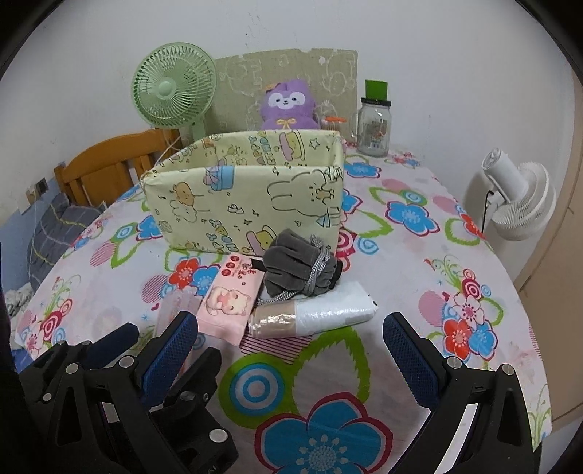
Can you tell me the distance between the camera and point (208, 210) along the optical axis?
19.0cm

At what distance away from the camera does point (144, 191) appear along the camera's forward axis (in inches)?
7.23

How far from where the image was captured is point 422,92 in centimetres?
43.6

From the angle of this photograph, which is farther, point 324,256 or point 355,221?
point 355,221

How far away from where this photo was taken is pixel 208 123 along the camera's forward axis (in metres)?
0.587

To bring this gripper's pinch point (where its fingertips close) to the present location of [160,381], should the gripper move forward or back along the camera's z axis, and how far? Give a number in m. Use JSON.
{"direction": "back", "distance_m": 0.064}

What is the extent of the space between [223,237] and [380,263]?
157mm

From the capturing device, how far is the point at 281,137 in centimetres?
27.3

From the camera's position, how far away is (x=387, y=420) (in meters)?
0.104

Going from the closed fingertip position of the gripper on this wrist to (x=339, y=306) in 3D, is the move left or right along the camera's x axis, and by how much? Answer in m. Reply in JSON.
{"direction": "right", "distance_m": 0.035}

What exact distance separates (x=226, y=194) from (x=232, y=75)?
55.7 centimetres

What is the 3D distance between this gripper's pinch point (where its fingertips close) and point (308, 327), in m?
0.036

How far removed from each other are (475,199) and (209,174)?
87.7 cm

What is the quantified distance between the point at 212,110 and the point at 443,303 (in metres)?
0.720

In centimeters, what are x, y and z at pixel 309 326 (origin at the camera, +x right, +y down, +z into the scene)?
(1.4, 5.6, 15.6)

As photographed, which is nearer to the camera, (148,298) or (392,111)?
(148,298)

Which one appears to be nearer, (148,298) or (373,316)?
(373,316)

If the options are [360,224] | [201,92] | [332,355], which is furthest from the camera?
[201,92]

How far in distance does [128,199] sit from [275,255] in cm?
41.7

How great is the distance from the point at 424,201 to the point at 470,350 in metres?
0.251

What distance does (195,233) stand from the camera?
214 millimetres

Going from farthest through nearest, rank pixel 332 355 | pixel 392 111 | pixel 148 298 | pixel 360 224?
pixel 392 111 > pixel 360 224 > pixel 148 298 > pixel 332 355

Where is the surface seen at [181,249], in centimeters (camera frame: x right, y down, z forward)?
(-12.8, -0.1, 24.4)

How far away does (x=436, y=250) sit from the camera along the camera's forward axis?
0.222 metres

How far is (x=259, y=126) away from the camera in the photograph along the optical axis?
1.923ft

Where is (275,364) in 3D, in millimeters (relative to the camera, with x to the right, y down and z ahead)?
(-10, 81, 144)

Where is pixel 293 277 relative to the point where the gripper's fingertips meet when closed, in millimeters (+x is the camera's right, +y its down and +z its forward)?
(2, -15, 44)
